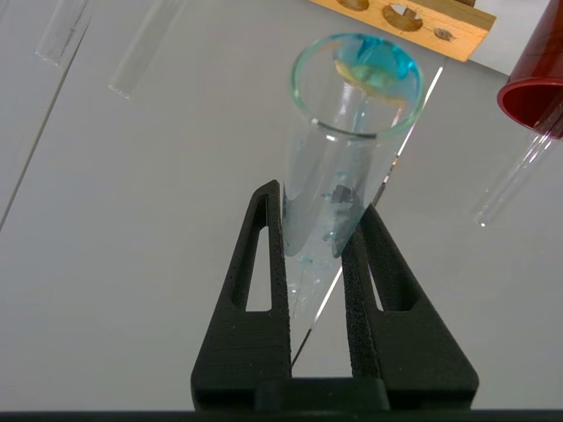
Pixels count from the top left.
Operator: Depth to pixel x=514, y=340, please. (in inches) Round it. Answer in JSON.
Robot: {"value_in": 15}
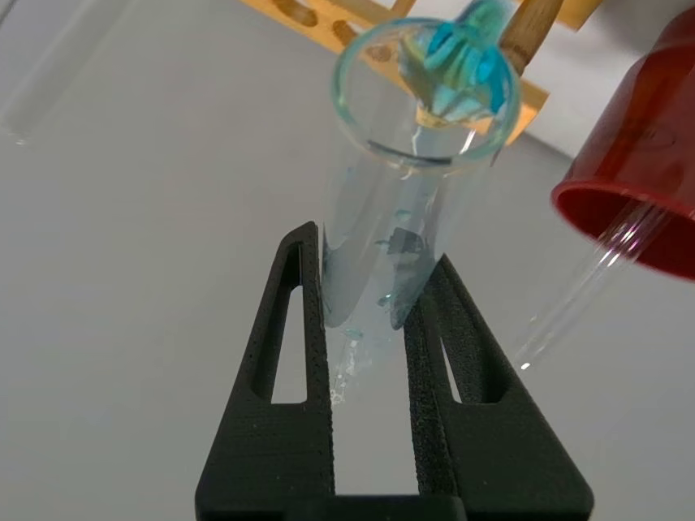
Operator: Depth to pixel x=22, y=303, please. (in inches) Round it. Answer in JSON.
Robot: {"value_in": 16}
